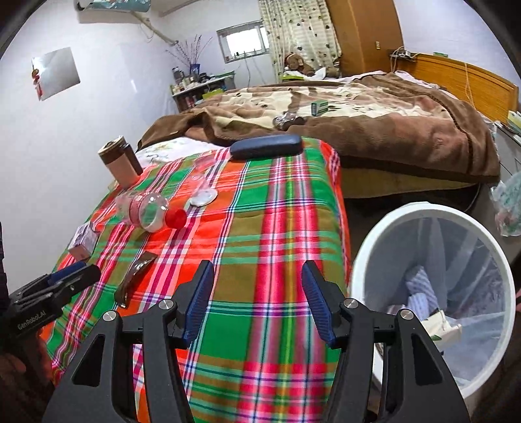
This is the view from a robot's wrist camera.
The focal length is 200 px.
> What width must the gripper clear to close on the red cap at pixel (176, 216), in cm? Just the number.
3.0
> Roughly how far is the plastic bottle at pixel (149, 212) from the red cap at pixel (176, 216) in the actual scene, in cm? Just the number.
5.1
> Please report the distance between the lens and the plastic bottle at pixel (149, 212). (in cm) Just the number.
25.9
